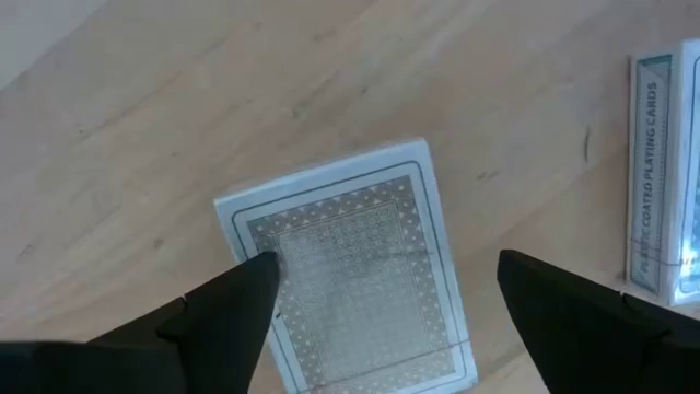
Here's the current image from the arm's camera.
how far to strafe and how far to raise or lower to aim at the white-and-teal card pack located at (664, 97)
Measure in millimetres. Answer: right by 87, up by 48
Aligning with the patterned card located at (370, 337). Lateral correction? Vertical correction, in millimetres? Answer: left by 4, down by 27
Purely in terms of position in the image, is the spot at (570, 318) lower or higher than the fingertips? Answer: lower
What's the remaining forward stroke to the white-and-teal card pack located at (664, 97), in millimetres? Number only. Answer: 17
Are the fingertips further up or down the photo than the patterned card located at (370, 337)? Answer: up
